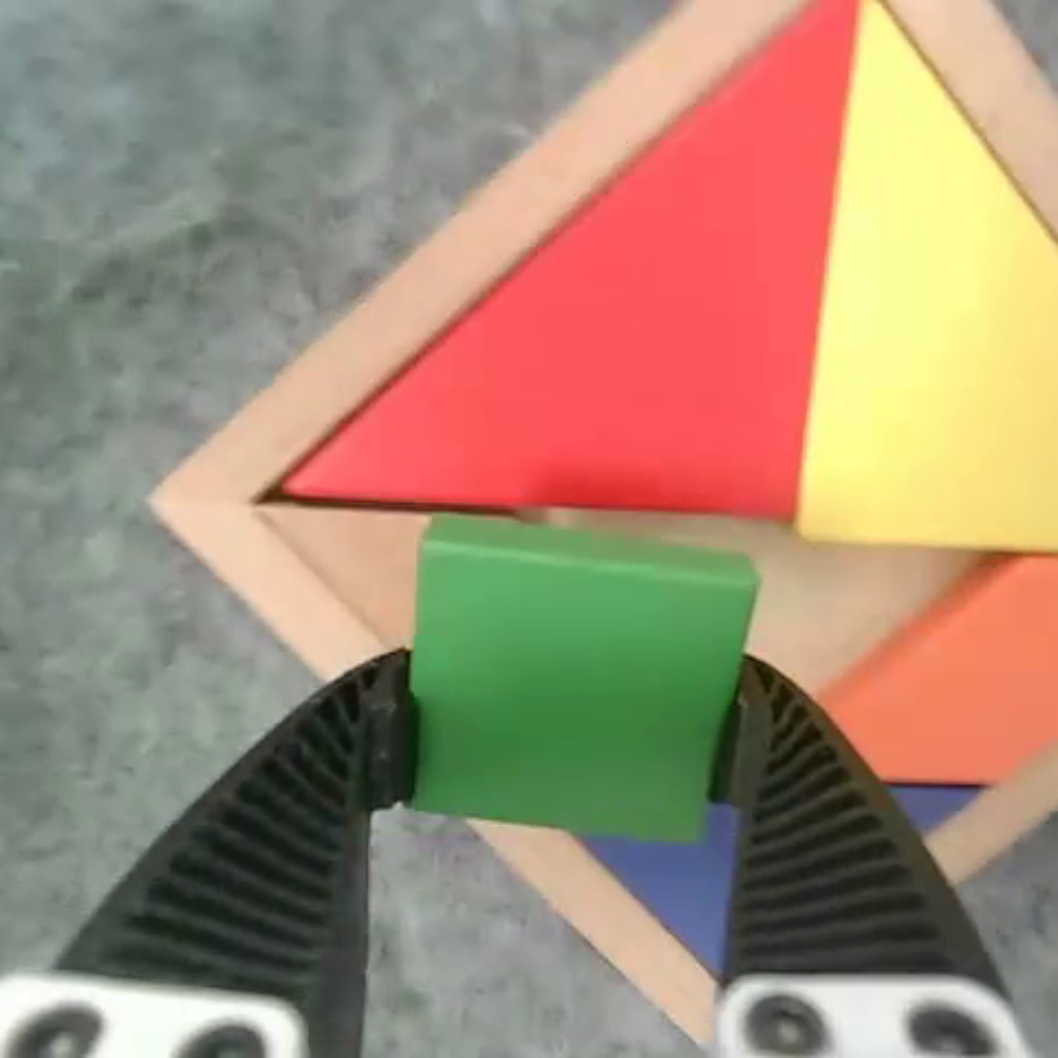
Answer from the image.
Which is farther away in this picture, the green square or the big yellow triangle at x=988, y=413?
big yellow triangle
Give me the width of the green square, please. Measure in cm. Round it.
4
how far away is the large red triangle at x=631, y=373 from the camera in this shot
Measure in cm. Round it.
14
